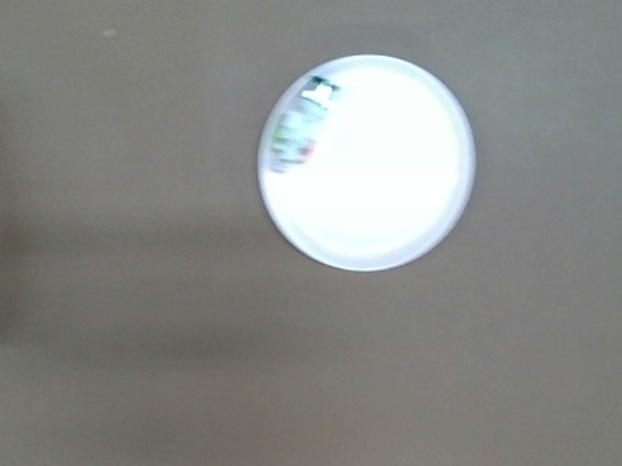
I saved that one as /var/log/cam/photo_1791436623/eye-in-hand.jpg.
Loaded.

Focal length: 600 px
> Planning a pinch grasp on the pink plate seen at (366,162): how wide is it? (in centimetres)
The span of the pink plate seen at (366,162) from edge to edge is 19.0 cm.
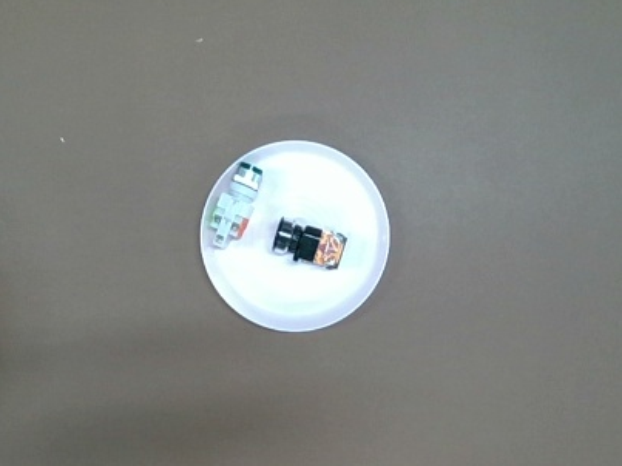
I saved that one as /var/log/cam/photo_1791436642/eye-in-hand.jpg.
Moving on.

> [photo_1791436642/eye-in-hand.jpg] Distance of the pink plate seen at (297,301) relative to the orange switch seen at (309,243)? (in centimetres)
The orange switch seen at (309,243) and the pink plate seen at (297,301) are 6.6 cm apart.
